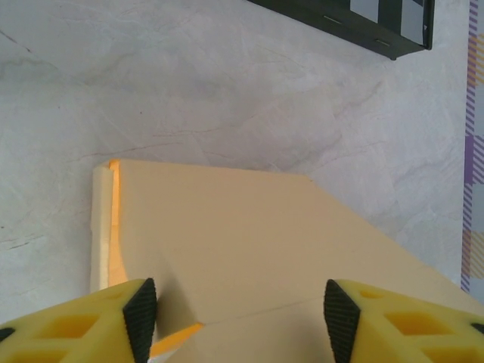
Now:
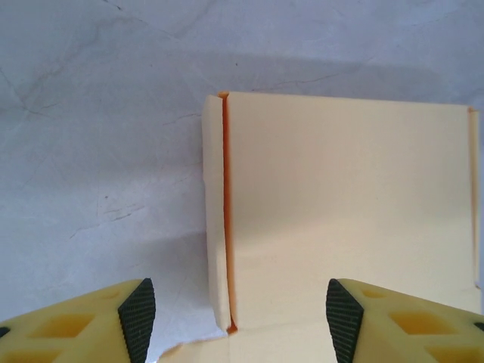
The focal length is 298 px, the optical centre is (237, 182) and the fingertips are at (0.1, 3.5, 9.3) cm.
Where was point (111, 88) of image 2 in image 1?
[15, 125]
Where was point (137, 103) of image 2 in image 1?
[42, 141]
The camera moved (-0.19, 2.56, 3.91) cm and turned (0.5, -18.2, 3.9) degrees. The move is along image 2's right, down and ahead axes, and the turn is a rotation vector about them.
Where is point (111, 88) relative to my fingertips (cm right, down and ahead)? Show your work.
Match in image 1: (15, 125)
Lens distortion: small
Without the rotation = (15, 125) rotated by (-0.5, 18.2, -3.9) degrees = (135, 146)
Shift in y = 146 - 88 = 58 px
Pixels from centre = 146 - 182 = -36 px
Depth = (focal length · move down - pixels from centre · move ahead) / shift = (298 · 2.56 - (-36) · 3.91) / 58 = (762.88 - (-140.76)) / 58 = 903.64 / 58 = 15.6 cm
Right of the camera = (x - centre x) · depth / focal length = (111 - 237) · 15.6 / 298 = -6.6 cm
Down from the camera = (y - centre y) · depth / focal length = (88 - 182) · 15.6 / 298 = -4.9 cm
Offset = (right, down, depth) - fingertips = (-6.6, -4.9, 15.6) - (0.1, 3.5, 9.3) = (-6.7, -8.4, 6.3) cm
Between the fingers? no
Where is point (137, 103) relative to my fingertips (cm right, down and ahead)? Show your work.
Match in image 1: (42, 141)
Lens distortion: small
Without the rotation = (42, 141) rotated by (-0.5, 18.2, -3.9) degrees = (155, 158)
Shift in y = 158 - 103 = 55 px
Pixels from centre = 158 - 182 = -24 px
Depth = (focal length · move down - pixels from centre · move ahead) / shift = (298 · 2.56 - (-24) · 3.91) / 55 = (762.88 - (-93.84)) / 55 = 856.72 / 55 = 15.6 cm
Right of the camera = (x - centre x) · depth / focal length = (137 - 237) · 15.6 / 298 = -5.2 cm
Down from the camera = (y - centre y) · depth / focal length = (103 - 182) · 15.6 / 298 = -4.1 cm
Offset = (right, down, depth) - fingertips = (-5.2, -4.1, 15.6) - (0.1, 3.5, 9.3) = (-5.3, -7.6, 6.3) cm
Between the fingers? no
